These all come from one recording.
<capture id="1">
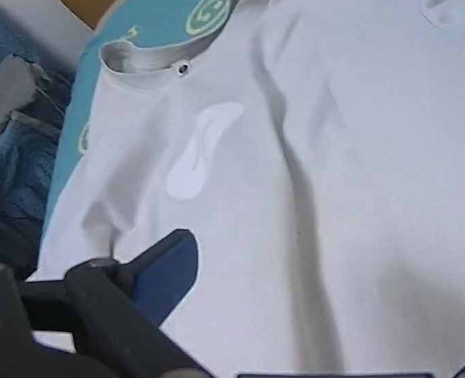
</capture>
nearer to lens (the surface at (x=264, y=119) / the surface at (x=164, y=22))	the surface at (x=264, y=119)
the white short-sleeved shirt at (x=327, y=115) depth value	11.4 inches
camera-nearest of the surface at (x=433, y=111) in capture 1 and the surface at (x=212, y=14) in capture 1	the surface at (x=433, y=111) in capture 1
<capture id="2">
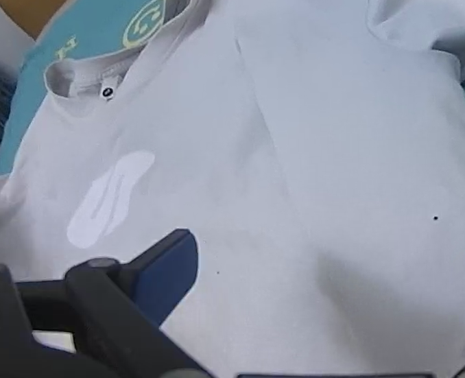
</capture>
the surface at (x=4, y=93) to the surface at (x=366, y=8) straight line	40.6 inches
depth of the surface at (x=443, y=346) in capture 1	7.2 inches
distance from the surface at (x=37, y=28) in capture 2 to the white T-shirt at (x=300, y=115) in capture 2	37.4 inches
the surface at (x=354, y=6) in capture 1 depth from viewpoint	12.2 inches
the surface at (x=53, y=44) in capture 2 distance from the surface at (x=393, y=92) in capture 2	23.3 inches
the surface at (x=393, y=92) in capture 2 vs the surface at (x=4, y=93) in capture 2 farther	the surface at (x=4, y=93) in capture 2
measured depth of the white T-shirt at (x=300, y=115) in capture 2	9.4 inches
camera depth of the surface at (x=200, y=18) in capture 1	21.4 inches
